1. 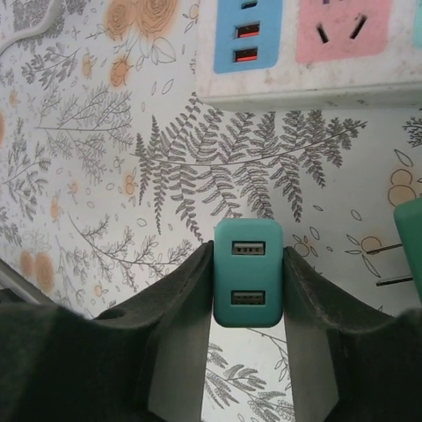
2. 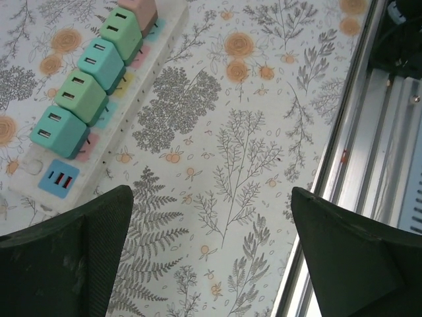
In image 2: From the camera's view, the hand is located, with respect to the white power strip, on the right.
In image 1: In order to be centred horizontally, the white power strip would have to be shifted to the left.
